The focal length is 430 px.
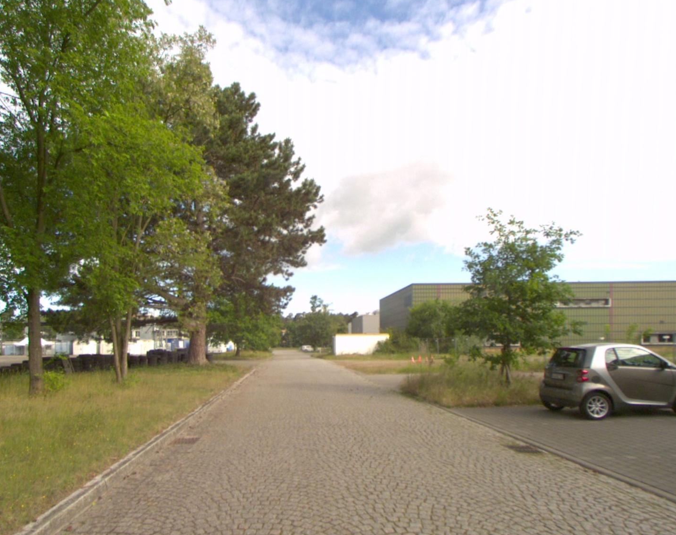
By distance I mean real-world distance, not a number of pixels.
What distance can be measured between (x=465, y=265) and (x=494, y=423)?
5.95m

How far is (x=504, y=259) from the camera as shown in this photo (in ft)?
43.8

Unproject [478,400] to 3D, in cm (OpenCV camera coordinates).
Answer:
(360, 349, 1138)

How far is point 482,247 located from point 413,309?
42444mm

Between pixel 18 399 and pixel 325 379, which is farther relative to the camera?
pixel 325 379

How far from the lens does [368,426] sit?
8684 millimetres

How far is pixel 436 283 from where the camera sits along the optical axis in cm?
6675

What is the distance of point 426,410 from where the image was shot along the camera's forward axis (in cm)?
1160

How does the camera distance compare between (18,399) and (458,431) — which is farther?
(18,399)

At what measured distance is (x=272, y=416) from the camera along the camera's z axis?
967cm

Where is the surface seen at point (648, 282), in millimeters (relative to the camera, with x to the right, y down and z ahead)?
(44471, 3065, 70329)

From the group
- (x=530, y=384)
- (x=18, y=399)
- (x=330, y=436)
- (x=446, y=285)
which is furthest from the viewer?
(x=446, y=285)

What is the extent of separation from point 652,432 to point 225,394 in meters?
10.9

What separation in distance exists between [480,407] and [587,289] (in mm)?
66390

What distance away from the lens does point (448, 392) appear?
40.2 ft

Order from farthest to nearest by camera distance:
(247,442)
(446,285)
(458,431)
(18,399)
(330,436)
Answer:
(446,285), (18,399), (458,431), (330,436), (247,442)

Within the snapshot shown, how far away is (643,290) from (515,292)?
6908cm

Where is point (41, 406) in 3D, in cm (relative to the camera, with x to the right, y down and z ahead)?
(-635, 289, 814)

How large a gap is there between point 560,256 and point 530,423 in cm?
632

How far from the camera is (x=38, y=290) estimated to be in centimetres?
1006

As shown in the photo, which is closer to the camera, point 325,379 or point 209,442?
point 209,442

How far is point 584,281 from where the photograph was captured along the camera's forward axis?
6942cm

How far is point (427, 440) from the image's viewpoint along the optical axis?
7.63 metres
